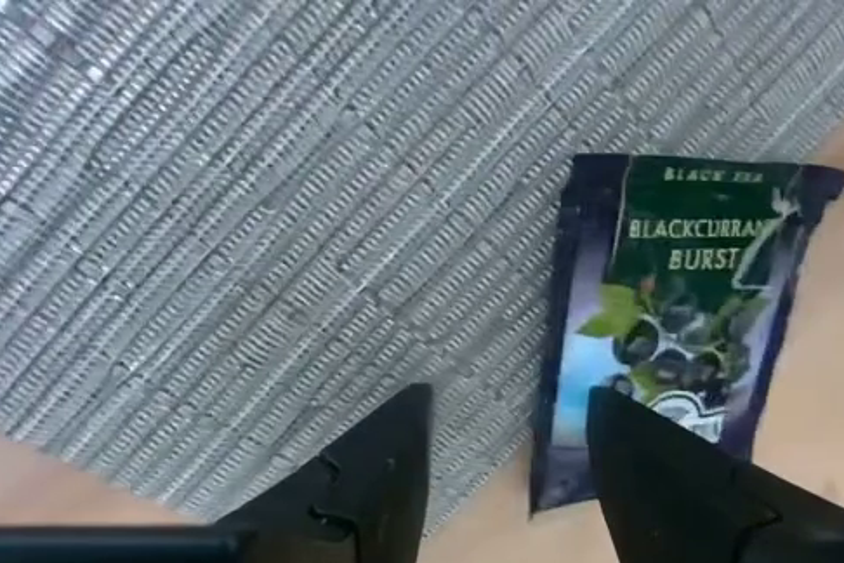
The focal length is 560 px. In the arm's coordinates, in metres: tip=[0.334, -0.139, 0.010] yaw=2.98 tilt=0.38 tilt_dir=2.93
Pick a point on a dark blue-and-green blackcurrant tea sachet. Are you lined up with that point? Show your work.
Dark blue-and-green blackcurrant tea sachet: at (671, 317)
Going straight down, the gripper lands at: (514, 410)
Offset right in the image: about 0.031 m
Offset up in the image: about 0.017 m
Image right, in the arm's axes = (cos(yaw), sin(yaw)) = (cos(2.98), sin(2.98)) = (-0.987, 0.161)
Image up, in the arm's axes = (-sin(yaw), cos(yaw)) = (-0.161, -0.987)
Move = offset right * image right + offset up * image up = 0.031 * (-0.987, 0.161) + 0.017 * (-0.161, -0.987) = (-0.033, -0.012) m
New position = tip + move = (0.334, -0.139) + (-0.033, -0.012) = (0.301, -0.151) m
Distance to move = sqrt((-0.033)^2 + (-0.012)^2) = 0.035 m
Lined up (within 0.02 m)? 0.035 >= 0.02, so no
